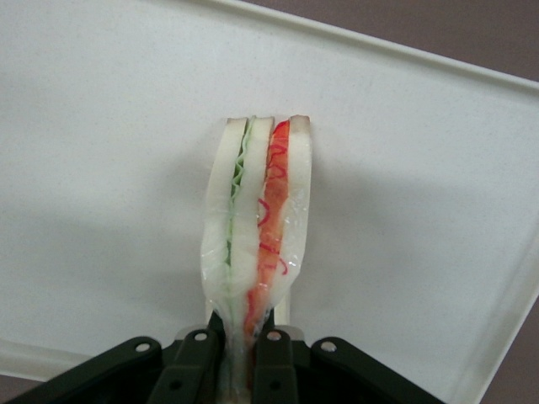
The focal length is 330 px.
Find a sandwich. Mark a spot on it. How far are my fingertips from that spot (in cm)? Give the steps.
Where the fingertips would meet: at (247, 311), depth ≈ 16.3 cm
Sandwich: at (257, 253), depth ≈ 12.9 cm
Forward = object depth - fingertip depth = 12.9 - 16.3 = -3.4 cm
Right of the fingertips ≈ 0.6 cm
Down from the fingertips ≈ -3.4 cm
Distance = √(forward² + right² + down²) = √((-3.4)² + 0.6² + (-3.4)²) = 4.8 cm
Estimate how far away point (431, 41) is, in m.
0.178
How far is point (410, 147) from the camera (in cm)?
19.3
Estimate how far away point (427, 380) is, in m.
0.243
